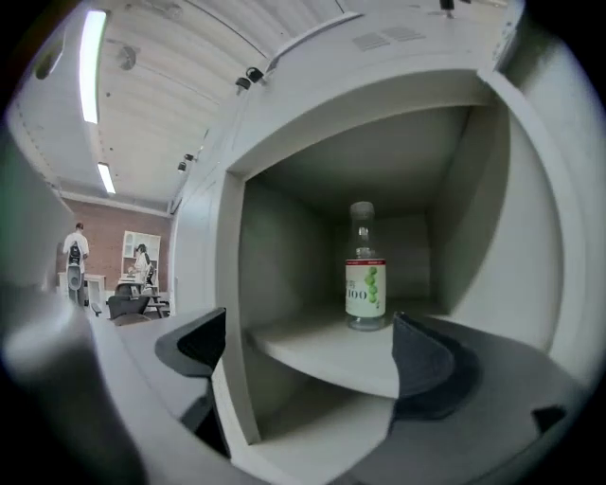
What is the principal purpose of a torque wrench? A torque wrench is used to tighten a fastener to a specified torque.
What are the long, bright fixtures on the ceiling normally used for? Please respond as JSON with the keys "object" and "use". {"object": "ceiling lights", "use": "illuminating a room"}
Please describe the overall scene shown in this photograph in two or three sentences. The view, taken through a wide-angle lens, shows two dark gripper fingers in front of an open, pale compartment that holds a single item. To the left, a larger room extends into the background, with people, furniture and a brick-coloured wall beneath bright ceiling lights.
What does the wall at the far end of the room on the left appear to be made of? It appears to be made of reddish-brown brick.
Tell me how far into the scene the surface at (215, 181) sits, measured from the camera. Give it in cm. Approximately 16.5 cm.
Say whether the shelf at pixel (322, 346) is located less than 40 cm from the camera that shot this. Yes.
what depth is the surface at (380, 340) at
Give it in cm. Approximately 14.5 cm.
